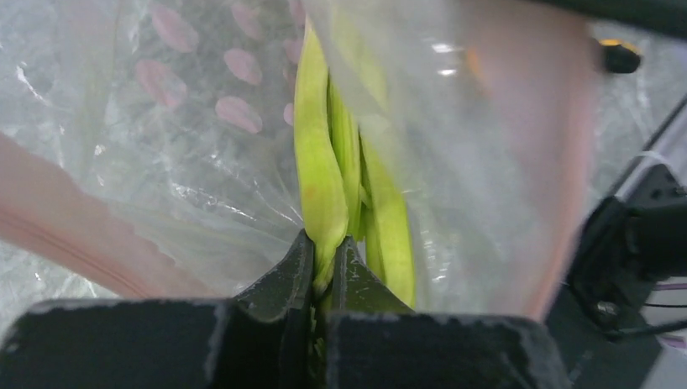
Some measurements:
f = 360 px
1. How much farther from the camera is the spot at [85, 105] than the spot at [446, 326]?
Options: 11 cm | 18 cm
18 cm
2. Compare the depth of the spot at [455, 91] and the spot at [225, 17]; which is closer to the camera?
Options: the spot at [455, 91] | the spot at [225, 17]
the spot at [225, 17]
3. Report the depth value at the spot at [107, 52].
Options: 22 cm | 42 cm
22 cm
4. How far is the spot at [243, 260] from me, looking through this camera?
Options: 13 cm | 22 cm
22 cm
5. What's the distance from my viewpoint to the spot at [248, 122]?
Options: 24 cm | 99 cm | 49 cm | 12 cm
24 cm
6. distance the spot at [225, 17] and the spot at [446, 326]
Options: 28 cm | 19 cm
28 cm
